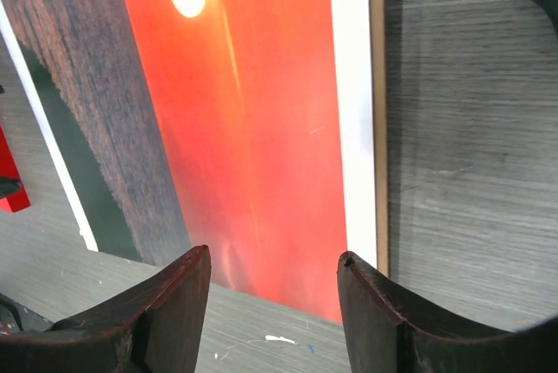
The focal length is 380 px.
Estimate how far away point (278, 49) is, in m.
0.186
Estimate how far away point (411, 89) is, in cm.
16.7
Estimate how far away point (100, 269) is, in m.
0.394
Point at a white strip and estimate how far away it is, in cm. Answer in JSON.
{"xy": [356, 47], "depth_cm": 16.7}
